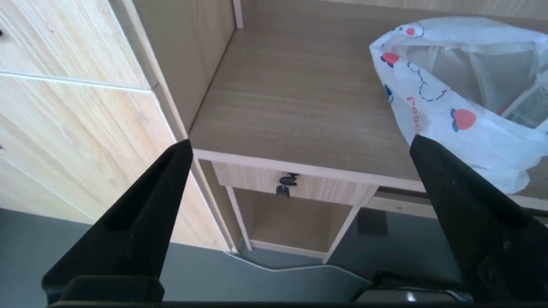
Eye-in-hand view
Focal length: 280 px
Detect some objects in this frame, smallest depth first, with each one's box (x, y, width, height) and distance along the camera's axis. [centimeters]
black plastic object: [410, 136, 138, 165]; 7.9 cm
wooden cabinet: [0, 0, 150, 88]; 30.3 cm
black plastic object: [279, 173, 20, 14]; 46.4 cm
wooden cabinet: [189, 0, 359, 262]; 47.1 cm
black plastic object: [276, 185, 14, 13]; 48.9 cm
white plastic bag: [370, 17, 178, 176]; 50.5 cm

